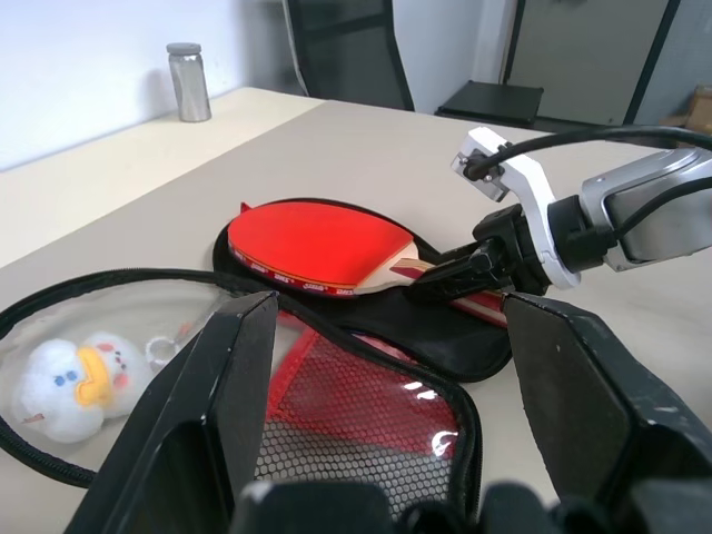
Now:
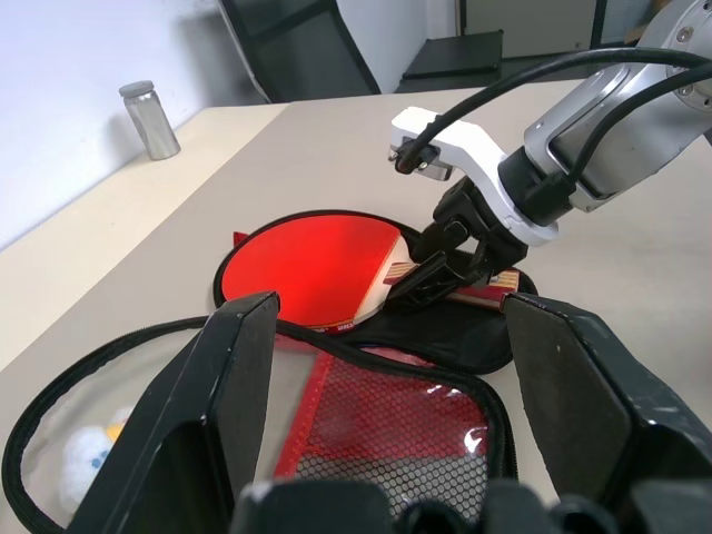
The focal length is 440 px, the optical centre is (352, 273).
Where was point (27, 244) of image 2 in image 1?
[39, 168]
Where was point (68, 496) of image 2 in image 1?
[21, 403]
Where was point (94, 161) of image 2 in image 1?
[124, 108]
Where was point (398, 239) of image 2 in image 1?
[409, 244]
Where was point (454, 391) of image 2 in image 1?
[431, 392]
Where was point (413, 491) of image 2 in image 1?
[373, 476]
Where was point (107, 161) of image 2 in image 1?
[137, 111]
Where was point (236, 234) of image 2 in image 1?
[244, 204]
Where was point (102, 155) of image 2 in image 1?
[134, 104]
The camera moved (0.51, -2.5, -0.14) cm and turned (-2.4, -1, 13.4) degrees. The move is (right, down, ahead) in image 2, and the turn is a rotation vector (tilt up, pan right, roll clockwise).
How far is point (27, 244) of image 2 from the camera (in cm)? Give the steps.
Match in image 1: (39, 168)
Lens distortion: small
Corrected for the turn = (39, 168) rotated by (2.4, 1, -13.4) degrees = (30, 224)
Disparity in y = 224 - 244 = -20 px
Pixels from centre = 224 - 273 = -49 px
Depth = (focal length · move down - pixels from centre · move ahead) / disparity = (440 · (-2.5) - (-49) · (-0.14)) / (-20) = (-1100 - 6.86) / (-20) = -1106.86 / (-20) = 55.3 cm
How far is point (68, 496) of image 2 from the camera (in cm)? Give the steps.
Match in image 1: (21, 403)
Lens distortion: small
Corrected for the turn = (21, 403) rotated by (2.4, 1, -13.4) degrees = (73, 452)
Disparity in y = 452 - 496 = -44 px
Pixels from centre = 452 - 273 = 179 px
Depth = (focal length · move down - pixels from centre · move ahead) / disparity = (440 · (-2.5) - 179 · (-0.14)) / (-44) = (-1100 - (-25.06)) / (-44) = -1074.94 / (-44) = 24.4 cm
